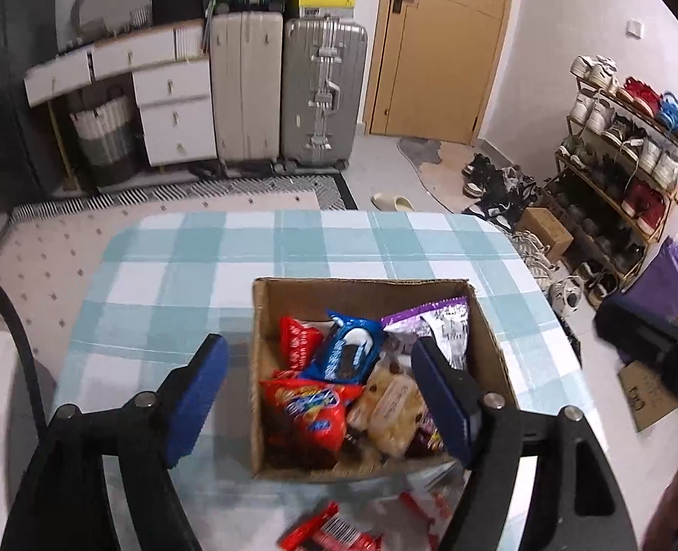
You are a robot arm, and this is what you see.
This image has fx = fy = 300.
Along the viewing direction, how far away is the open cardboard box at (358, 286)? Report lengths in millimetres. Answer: The open cardboard box at (358, 286) has a depth from the camera of 298 millimetres.
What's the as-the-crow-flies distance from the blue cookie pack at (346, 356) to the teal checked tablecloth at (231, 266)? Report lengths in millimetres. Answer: The Euclidean distance from the blue cookie pack at (346, 356) to the teal checked tablecloth at (231, 266) measures 249 millimetres.
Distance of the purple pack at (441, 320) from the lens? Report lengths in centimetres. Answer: In camera coordinates, the purple pack at (441, 320) has a depth of 29.2 centimetres.
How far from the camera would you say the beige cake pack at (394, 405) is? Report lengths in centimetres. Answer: The estimated depth of the beige cake pack at (394, 405) from the camera is 25.6 centimetres.
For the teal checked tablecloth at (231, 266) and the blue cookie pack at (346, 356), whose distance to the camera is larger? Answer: In this photo, of the teal checked tablecloth at (231, 266) and the blue cookie pack at (346, 356), the more distant one is the teal checked tablecloth.
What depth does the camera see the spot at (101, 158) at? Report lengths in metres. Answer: The distance from the camera to the spot at (101, 158) is 1.200 metres.
